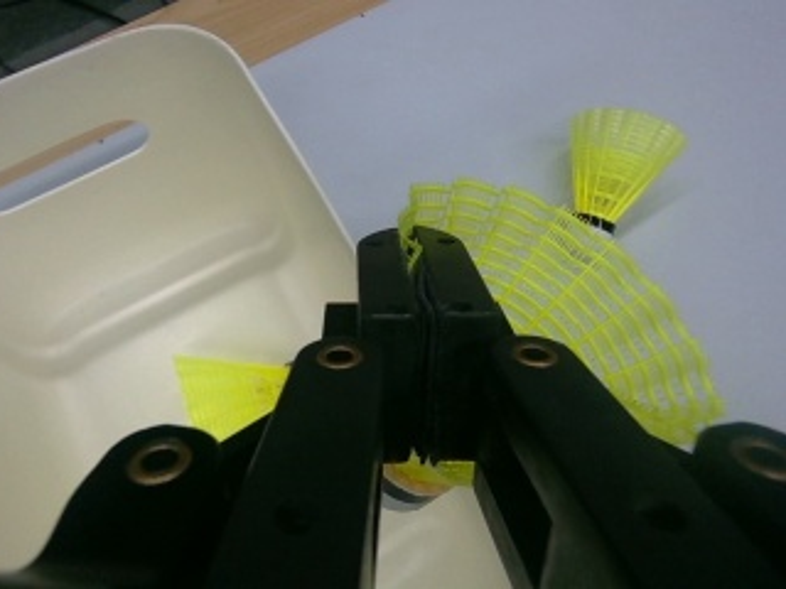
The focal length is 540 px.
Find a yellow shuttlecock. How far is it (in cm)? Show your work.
Pixel: (627, 143)
Edge pixels: (572, 123), (644, 186)
Size in pixels = √((644 − 572)² + (186 − 123)²) = 96 px
Physical size ≈ 5.5 cm
Depth = focal length × physical size ÷ size in pixels = 540 × 5.5 ÷ 96 = 30.9 cm
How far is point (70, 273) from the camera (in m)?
0.297
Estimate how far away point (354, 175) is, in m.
0.344
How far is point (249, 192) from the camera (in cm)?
30.8
